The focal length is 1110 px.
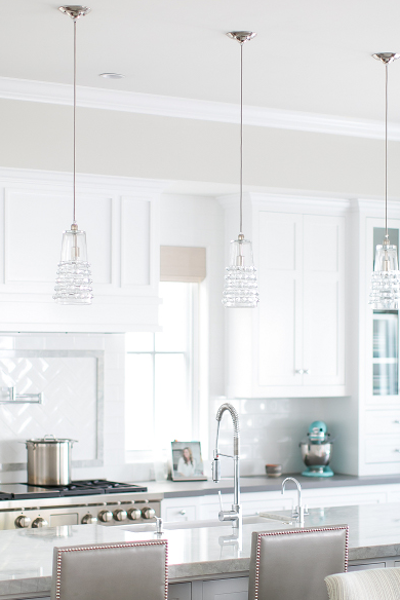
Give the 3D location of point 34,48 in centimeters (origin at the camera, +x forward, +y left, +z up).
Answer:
(482, 71, 107)

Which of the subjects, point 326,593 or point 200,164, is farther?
point 200,164

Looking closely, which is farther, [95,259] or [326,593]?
[95,259]

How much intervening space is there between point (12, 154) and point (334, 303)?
87.4 inches

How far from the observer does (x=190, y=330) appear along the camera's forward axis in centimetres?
672

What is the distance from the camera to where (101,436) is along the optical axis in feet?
20.3

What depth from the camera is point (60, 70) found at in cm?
520

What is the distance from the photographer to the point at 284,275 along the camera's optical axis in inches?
256

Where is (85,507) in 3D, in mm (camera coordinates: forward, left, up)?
(5461, 561, -1014)

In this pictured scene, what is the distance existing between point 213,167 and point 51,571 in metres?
3.03

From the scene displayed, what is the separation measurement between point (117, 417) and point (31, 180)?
1489 mm

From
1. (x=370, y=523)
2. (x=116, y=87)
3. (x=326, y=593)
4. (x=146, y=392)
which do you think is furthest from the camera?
(x=146, y=392)

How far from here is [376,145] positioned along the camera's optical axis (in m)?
6.48

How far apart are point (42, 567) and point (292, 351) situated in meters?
3.19

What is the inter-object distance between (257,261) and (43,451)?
1.67 meters

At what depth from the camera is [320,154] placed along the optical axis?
629 centimetres

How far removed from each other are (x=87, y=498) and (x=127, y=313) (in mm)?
987

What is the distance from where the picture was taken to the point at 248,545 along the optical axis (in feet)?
13.1

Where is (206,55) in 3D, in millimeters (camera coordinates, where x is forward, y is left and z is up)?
(4919, -30, 1068)

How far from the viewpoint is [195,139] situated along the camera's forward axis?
595cm

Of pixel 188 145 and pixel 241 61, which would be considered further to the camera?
pixel 188 145

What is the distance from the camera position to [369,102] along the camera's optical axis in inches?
228

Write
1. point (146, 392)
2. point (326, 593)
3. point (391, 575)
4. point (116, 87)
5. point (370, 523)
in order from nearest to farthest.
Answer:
point (391, 575), point (326, 593), point (370, 523), point (116, 87), point (146, 392)
